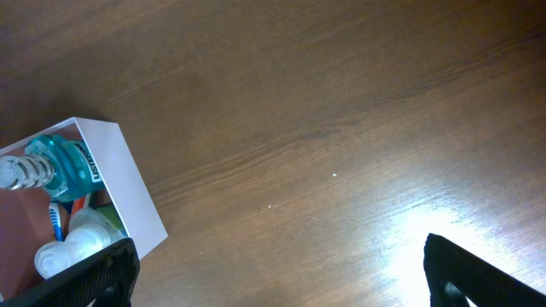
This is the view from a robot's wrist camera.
Input: For the blue-and-white plastic toothbrush at (57, 214), what's the left/right correction for the gripper? Answer in centimetres.
Output: About 26.5 cm to the left.
Input: Find the left/right offset of the bottle at (55, 167) relative to the tips of the gripper. Answer in centimetres.
Output: Something like 22.4 cm to the left.
Input: How far ahead of the fingertips, in the direction they point, is the blue-and-white plastic toothbrush at (57, 214)? Answer in centimetres.
Output: 20.4 cm from the fingertips.
